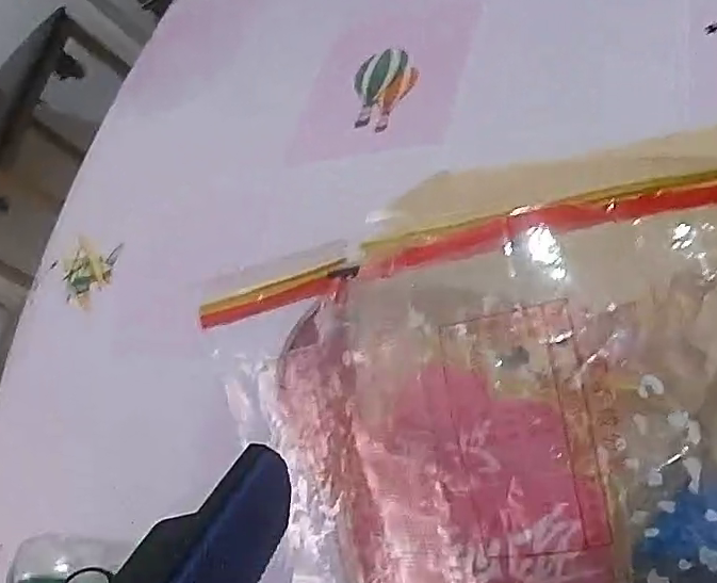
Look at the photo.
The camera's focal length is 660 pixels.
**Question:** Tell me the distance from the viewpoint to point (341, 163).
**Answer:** 29.2 cm

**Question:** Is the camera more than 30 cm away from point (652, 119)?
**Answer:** no

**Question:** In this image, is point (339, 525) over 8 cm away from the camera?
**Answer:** yes

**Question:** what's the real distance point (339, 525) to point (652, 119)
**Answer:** 16.8 cm

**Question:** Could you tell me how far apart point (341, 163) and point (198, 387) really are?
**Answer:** 11.8 cm

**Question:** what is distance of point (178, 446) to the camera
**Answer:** 28.0 cm

